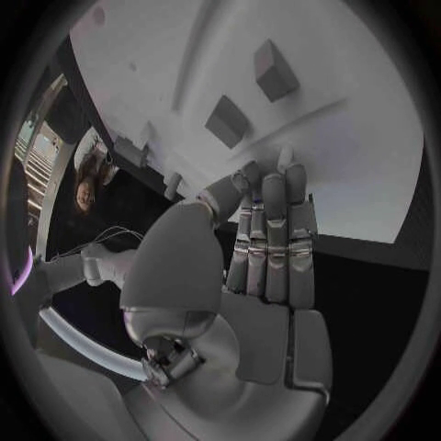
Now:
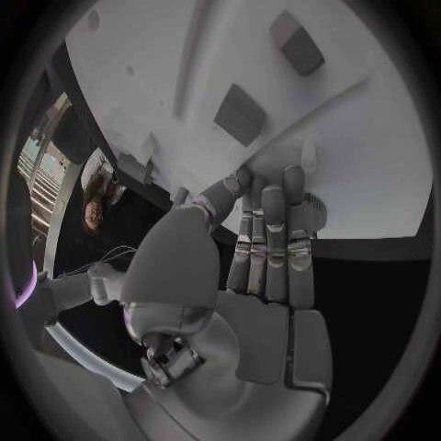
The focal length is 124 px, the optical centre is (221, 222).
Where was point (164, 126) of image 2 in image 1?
[162, 117]
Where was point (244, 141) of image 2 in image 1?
[229, 143]
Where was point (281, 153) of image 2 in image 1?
[264, 154]
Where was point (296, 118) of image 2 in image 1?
[274, 128]
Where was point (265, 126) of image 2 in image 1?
[248, 131]
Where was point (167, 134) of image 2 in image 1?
[164, 125]
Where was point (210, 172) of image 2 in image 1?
[202, 162]
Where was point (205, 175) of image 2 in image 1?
[197, 164]
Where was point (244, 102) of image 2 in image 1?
[231, 112]
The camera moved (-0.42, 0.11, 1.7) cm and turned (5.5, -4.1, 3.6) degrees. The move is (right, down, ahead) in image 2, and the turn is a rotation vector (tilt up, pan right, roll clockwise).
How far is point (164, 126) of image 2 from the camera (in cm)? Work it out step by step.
In image 1: (162, 117)
Lens distortion: too large to triangulate
Depth by eye ≈ 10.2 cm
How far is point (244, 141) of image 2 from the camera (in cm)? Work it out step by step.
In image 1: (229, 143)
Lens distortion: too large to triangulate
Depth by eye ≈ 5.8 cm
